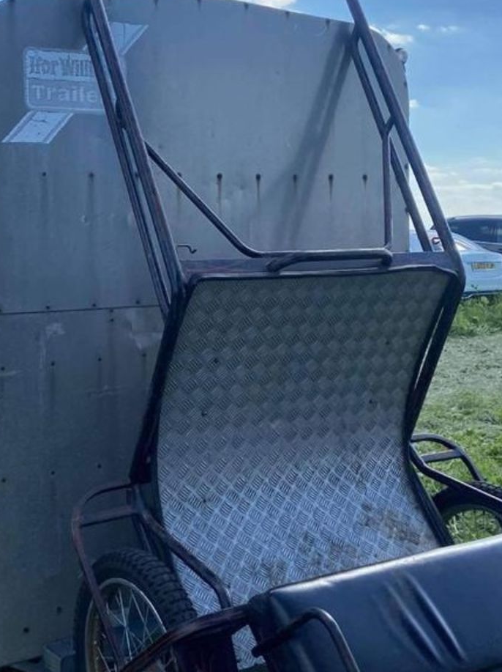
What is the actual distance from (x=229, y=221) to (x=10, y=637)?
1757 millimetres

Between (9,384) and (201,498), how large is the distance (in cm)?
79

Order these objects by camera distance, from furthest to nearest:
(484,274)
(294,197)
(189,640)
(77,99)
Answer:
(484,274) > (294,197) > (77,99) > (189,640)

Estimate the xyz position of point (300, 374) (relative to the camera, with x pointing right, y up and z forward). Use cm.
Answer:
(18, -14, 391)

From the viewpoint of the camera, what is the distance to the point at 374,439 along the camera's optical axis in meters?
4.22

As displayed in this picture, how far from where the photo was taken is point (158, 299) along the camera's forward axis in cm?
370

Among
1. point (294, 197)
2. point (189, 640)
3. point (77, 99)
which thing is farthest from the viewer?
point (294, 197)

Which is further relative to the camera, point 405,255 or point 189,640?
point 405,255

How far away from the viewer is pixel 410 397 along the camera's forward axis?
4232mm

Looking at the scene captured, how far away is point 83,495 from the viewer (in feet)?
12.0

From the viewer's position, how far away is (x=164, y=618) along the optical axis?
3.04 meters

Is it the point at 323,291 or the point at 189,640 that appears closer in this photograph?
the point at 189,640

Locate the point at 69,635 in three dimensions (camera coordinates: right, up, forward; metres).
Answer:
(-0.67, -1.10, 3.85)

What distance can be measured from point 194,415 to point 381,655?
3.78 ft

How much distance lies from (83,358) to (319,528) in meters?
1.09

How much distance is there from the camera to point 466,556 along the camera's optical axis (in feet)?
10.4

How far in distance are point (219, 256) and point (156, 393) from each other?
0.83 metres

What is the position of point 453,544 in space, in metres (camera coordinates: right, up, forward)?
(0.70, -0.73, 3.76)

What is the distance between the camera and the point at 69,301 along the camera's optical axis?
3.72 m

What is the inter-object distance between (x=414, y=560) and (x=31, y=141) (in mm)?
1866

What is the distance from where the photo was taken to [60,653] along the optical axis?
12.2 ft

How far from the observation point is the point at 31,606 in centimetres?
375
